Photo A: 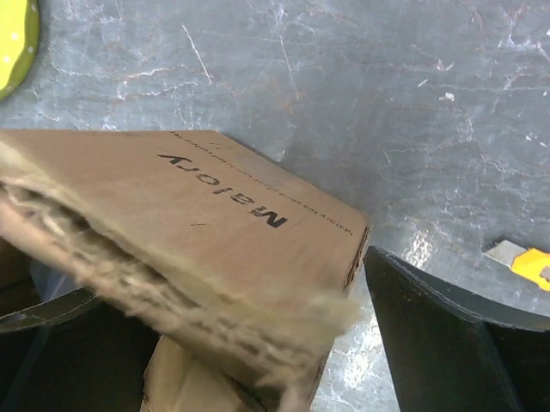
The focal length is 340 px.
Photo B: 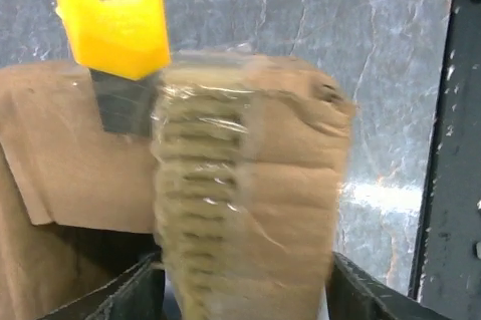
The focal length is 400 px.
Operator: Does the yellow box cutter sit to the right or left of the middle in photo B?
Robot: left
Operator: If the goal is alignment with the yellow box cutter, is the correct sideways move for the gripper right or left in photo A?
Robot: right
